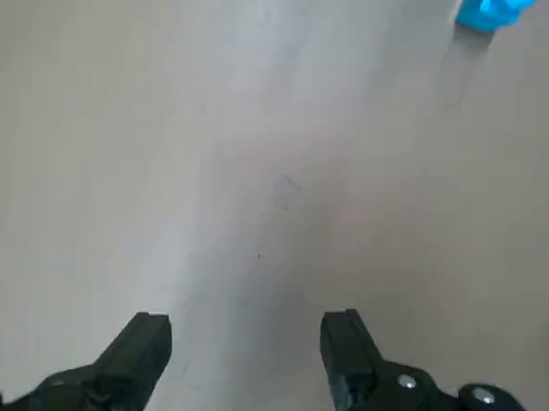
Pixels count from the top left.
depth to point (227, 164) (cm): 32.8
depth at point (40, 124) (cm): 31.4
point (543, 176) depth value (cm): 33.7
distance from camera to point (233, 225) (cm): 34.5
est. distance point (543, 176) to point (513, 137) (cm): 5.0
